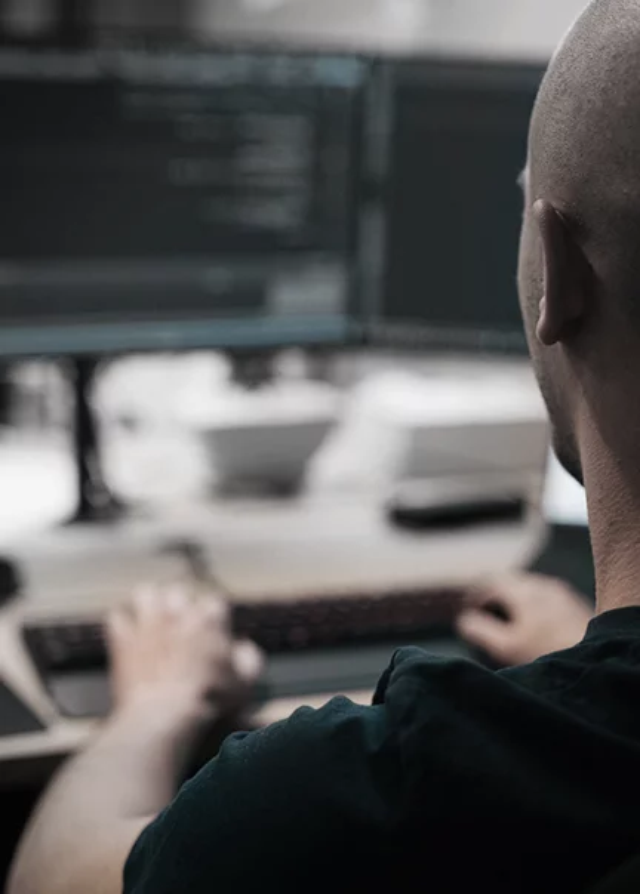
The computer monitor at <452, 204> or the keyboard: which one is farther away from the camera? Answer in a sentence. Between the computer monitor at <452, 204> and the keyboard, the more distant from the lens is the computer monitor.
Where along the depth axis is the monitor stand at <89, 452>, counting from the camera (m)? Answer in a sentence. The monitor stand at <89, 452> lies at roughly 2.14 m from the camera.
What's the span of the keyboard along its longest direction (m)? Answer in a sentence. Judging from the image, the keyboard is about 0.40 m long.
